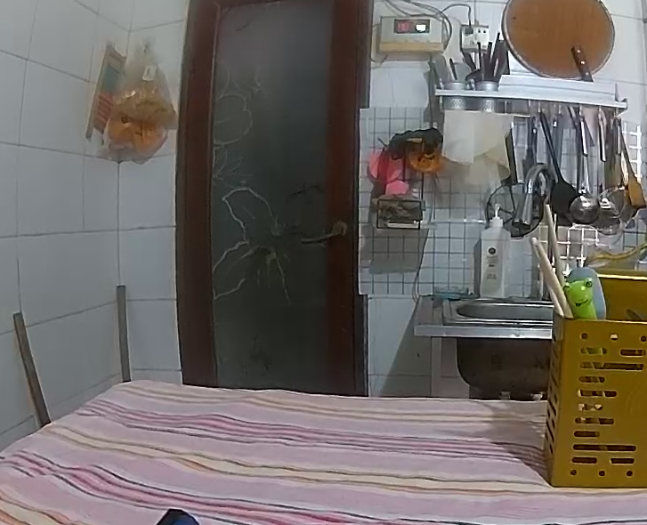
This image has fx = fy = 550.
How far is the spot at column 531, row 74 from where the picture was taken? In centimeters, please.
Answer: Looking through the camera, the spot at column 531, row 74 is about 160.2cm away.
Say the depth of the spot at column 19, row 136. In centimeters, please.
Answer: The spot at column 19, row 136 sits 136.3cm from the camera.
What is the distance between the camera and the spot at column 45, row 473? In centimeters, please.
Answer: The spot at column 45, row 473 appears at a camera distance of 37.7cm.
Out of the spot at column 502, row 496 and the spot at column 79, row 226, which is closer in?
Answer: Out of the spot at column 502, row 496 and the spot at column 79, row 226, closest to the camera is the spot at column 502, row 496.
